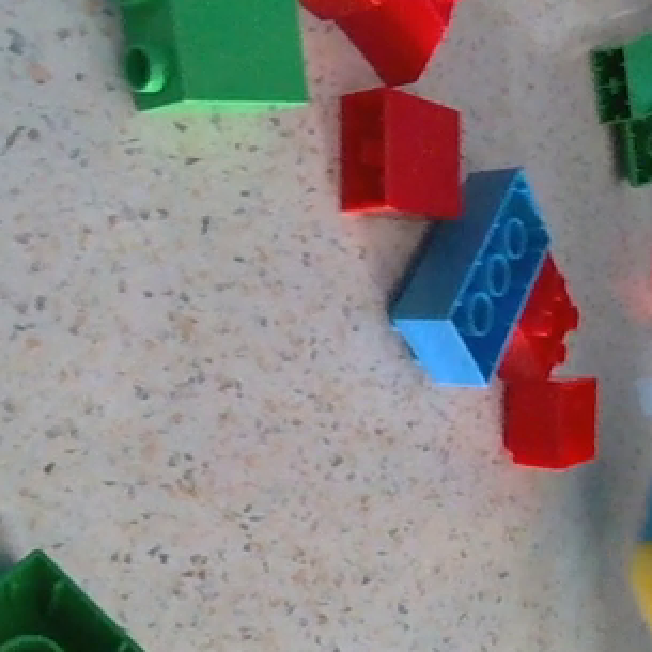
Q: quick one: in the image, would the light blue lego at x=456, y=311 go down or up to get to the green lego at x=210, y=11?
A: up
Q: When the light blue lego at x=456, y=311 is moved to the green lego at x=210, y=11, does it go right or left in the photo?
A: left
